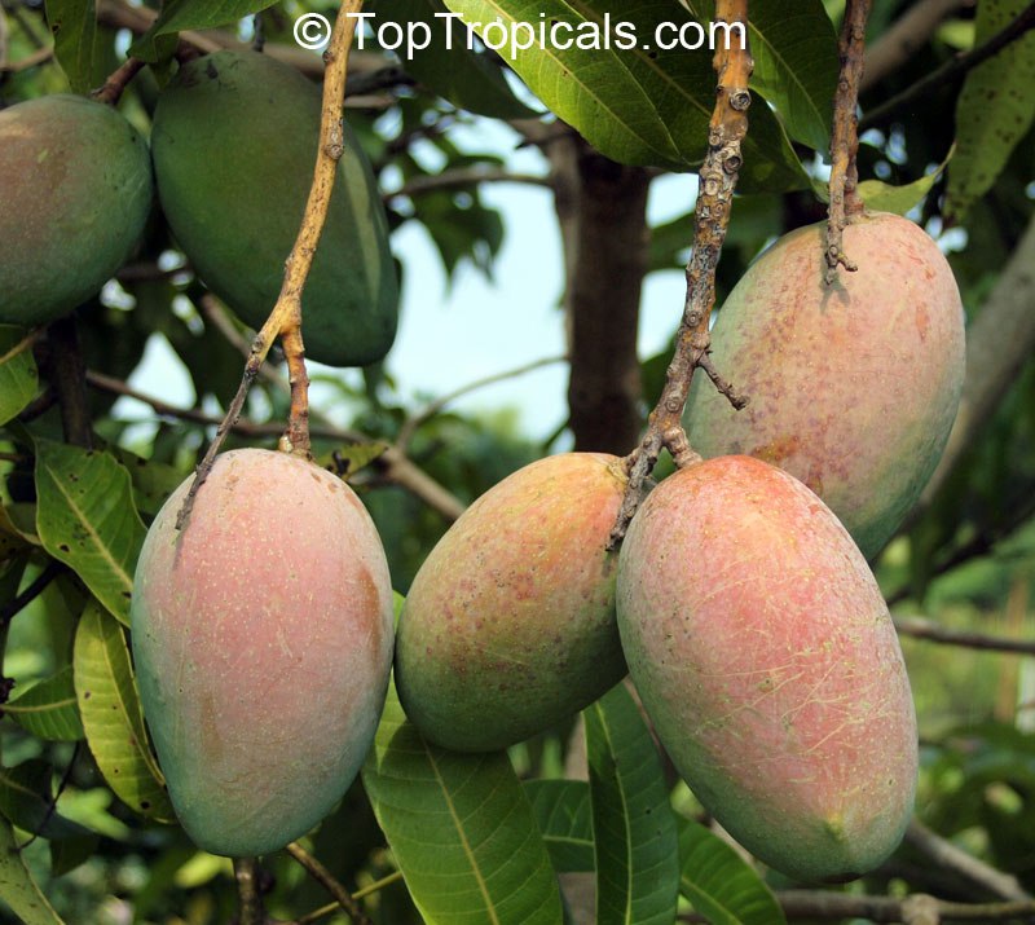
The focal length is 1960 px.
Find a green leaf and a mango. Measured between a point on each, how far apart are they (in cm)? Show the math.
Green leaf: pixel (117, 716), depth ≈ 67.1 cm
Mango: pixel (769, 666), depth ≈ 53.3 cm
Offset across the image ≈ 20.8 cm
Depth offset = 67.1 - 53.3 = 13.8 cm
Total distance = √(offset across the image² + depth offset²) = √(20.8² + 13.8²) = 25.0 cm
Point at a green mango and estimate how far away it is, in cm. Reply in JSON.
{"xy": [265, 195], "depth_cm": 68.3}
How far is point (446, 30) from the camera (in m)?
0.721
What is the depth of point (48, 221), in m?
0.658
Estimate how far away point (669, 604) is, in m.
0.543
